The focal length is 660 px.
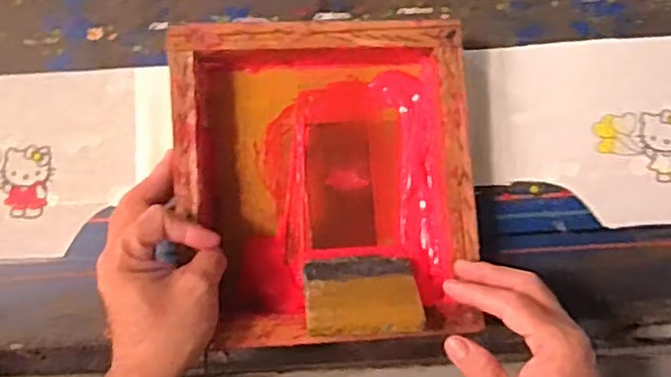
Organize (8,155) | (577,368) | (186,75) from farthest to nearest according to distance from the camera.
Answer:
(8,155) > (186,75) > (577,368)

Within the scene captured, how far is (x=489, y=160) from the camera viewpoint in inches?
22.76

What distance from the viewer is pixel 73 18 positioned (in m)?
0.613

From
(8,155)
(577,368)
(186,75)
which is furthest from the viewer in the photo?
(8,155)

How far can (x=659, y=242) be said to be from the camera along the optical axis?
0.555 meters

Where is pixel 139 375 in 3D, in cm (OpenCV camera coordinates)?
(-13.4, 12.8, 45.2)

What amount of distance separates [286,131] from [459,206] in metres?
0.159

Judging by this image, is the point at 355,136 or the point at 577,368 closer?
the point at 577,368

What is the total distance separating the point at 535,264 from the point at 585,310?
59 mm

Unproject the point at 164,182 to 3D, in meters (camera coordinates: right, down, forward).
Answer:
(-0.133, -0.005, 0.513)

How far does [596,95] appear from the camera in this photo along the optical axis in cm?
59.0

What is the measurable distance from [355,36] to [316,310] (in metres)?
0.223

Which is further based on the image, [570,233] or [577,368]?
[570,233]

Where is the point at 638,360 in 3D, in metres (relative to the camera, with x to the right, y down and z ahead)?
(0.254, 0.144, 0.554)

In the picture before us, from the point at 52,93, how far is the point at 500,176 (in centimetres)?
41.0

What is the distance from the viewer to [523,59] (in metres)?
0.594

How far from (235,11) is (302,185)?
18.0 cm

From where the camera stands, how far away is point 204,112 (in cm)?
55.7

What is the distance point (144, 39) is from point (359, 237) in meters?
0.268

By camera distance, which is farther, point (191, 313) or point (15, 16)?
point (15, 16)

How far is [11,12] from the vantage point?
623mm

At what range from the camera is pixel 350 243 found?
1.855 feet

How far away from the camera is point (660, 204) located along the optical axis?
56.7 cm
